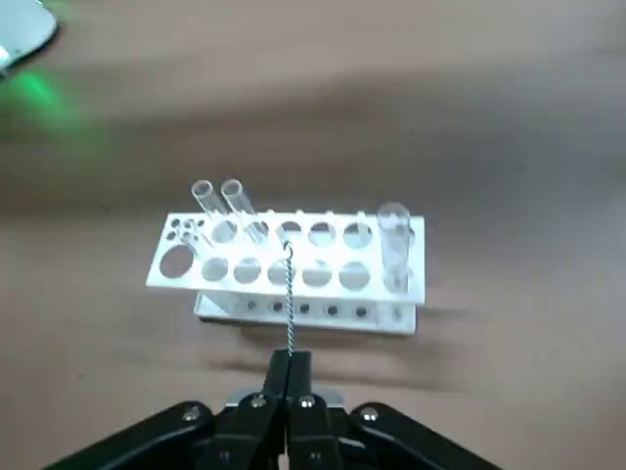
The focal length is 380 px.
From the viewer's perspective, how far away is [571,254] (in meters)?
0.352

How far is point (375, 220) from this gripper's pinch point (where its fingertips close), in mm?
160

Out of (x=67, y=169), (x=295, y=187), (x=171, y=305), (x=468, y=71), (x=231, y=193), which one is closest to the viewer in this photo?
(x=231, y=193)

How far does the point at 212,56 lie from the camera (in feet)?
1.912

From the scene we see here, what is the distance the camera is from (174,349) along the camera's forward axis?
0.379m

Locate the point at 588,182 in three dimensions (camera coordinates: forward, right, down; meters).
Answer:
(0.382, 0.278, -0.055)

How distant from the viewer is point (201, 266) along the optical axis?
0.994 ft

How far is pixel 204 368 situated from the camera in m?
0.364

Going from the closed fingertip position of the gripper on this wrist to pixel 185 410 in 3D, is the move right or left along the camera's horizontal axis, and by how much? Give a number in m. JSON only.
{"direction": "left", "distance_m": 0.026}

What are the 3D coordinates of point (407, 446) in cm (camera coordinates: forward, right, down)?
(8.9, 2.2, 4.9)

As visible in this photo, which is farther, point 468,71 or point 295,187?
point 468,71

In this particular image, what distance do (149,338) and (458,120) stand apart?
421 millimetres

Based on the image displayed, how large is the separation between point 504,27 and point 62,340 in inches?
26.09

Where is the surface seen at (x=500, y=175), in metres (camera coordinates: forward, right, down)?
(0.403, 0.199, -0.065)

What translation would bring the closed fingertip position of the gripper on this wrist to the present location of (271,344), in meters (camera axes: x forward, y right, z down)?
(0.207, -0.033, 0.048)

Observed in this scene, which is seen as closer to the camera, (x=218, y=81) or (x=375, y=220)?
(x=375, y=220)

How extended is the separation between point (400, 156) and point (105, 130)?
0.424m

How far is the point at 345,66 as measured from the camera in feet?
1.708

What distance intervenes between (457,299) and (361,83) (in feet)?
1.009

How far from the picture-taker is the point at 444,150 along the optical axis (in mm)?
429

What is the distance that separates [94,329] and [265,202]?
23.1 centimetres

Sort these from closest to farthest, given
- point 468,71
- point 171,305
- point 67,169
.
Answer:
point 171,305
point 468,71
point 67,169

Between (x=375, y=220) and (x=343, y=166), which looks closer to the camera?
(x=375, y=220)

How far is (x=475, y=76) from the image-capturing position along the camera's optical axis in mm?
472

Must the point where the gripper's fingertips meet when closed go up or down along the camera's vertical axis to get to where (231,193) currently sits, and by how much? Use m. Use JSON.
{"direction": "up", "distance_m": 0.087}

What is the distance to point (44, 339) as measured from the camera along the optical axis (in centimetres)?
40.9

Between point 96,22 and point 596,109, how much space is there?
0.806 meters
